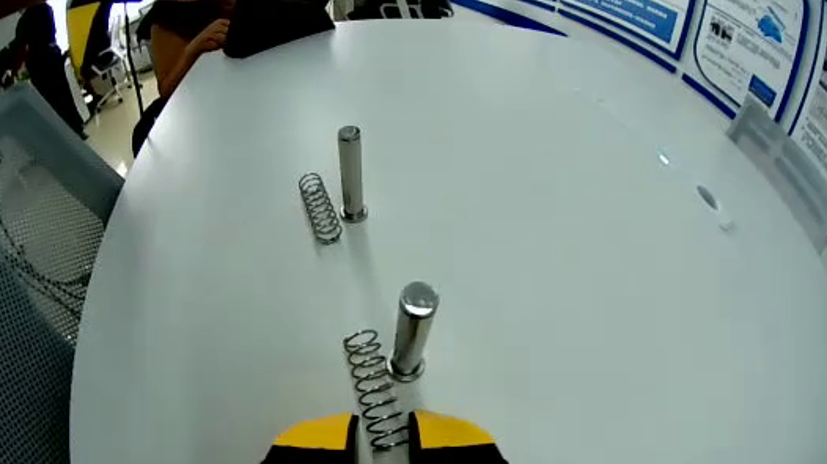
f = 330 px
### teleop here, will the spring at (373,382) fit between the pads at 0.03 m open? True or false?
True

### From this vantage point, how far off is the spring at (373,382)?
13.3 cm

